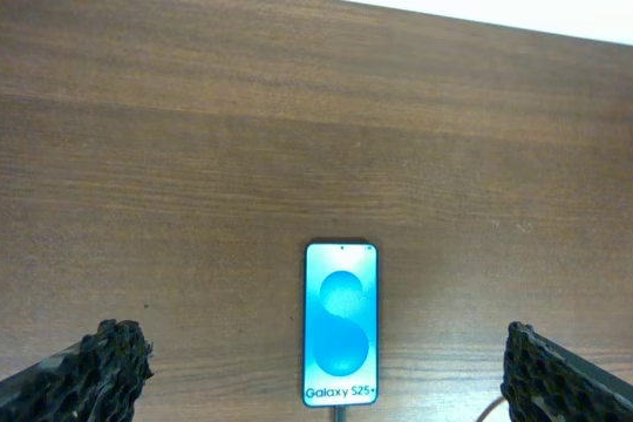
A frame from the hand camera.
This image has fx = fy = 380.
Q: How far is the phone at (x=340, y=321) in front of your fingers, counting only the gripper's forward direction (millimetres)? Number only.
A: 220
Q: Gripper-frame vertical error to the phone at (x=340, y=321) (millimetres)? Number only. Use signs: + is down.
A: 192
